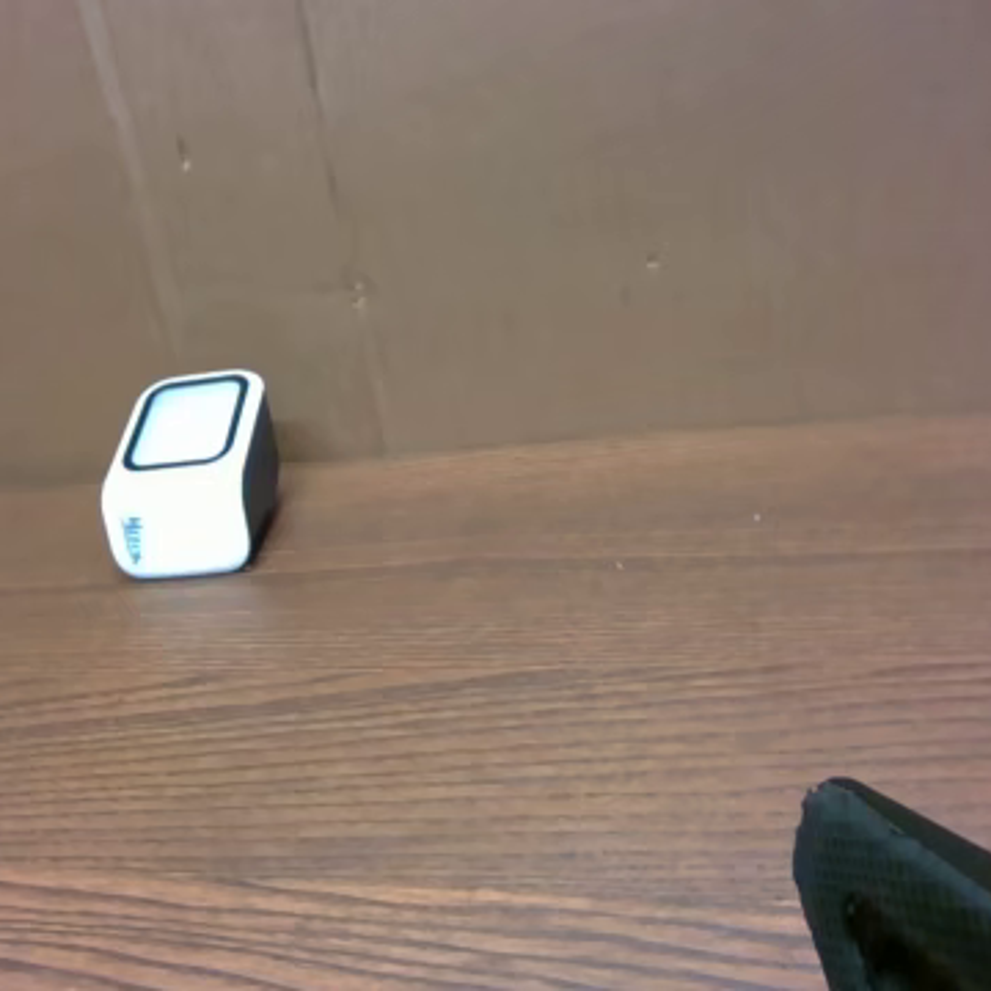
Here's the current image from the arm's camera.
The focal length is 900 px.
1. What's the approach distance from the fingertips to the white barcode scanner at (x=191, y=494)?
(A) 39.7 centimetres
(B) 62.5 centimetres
A
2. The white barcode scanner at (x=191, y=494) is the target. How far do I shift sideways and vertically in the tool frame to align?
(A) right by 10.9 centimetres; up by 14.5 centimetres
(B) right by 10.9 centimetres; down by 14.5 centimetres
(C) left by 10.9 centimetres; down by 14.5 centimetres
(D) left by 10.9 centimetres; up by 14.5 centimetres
C
